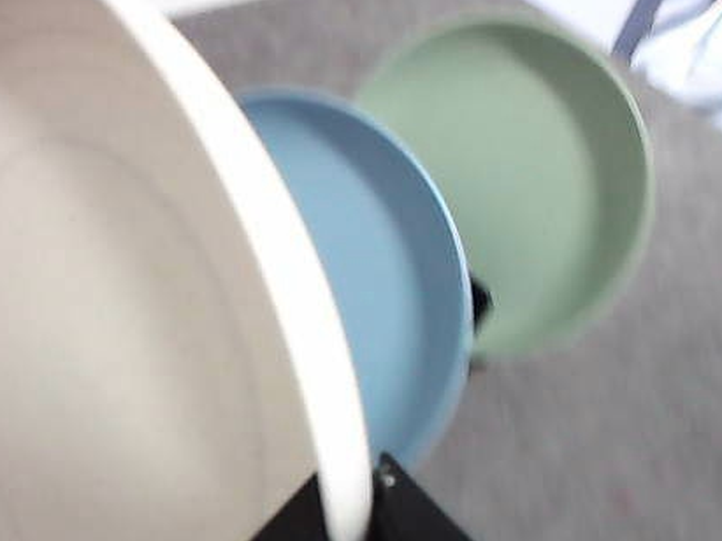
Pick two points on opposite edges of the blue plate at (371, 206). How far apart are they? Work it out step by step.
Actual span ≈ 15.2 cm
Edges: (322, 97), (446, 426)
Span in the image = sqrt((446 - 322)^2 + (426 - 97)^2) = 352 px
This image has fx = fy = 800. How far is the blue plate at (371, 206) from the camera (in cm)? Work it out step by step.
Distance = focal length * actual span / span in the image = 800 * 15.2 / 352 = 34.5 cm
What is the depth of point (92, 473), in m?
0.187
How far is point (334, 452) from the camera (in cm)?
10.3
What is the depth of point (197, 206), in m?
0.150
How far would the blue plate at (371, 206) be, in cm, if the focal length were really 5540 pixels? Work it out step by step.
Distance = focal length * actual span / span in the image = 5540 * 15.2 / 352 = 239.2 cm
